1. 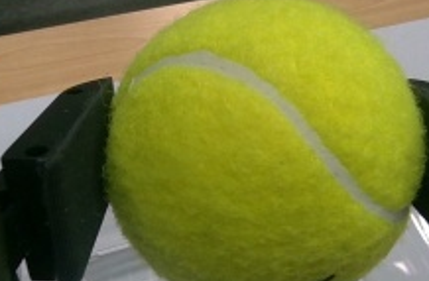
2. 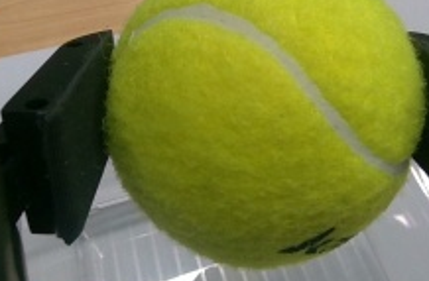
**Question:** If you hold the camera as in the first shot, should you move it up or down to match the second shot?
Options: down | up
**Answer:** down

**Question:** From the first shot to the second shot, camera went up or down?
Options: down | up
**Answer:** down

